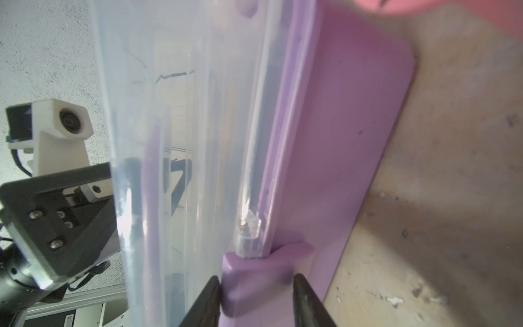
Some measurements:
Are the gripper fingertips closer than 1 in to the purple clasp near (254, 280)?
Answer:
Yes.
